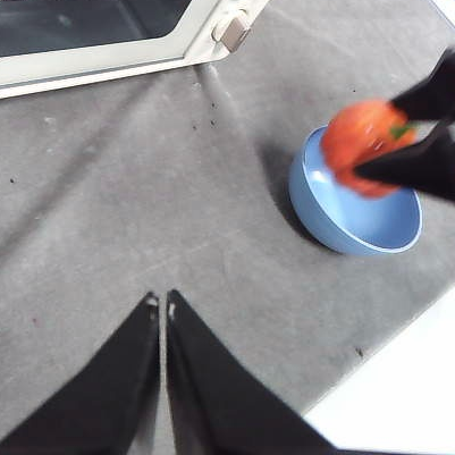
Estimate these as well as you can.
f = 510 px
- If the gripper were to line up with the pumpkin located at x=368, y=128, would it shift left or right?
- Right.
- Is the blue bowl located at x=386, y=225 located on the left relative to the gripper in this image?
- No.
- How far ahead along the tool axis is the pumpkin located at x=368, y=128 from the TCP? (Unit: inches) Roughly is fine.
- 11 in.
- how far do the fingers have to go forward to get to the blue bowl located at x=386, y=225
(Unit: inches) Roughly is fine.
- 13 in.
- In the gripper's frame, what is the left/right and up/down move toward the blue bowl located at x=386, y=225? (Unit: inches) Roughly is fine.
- Right by 8 in, down by 5 in.
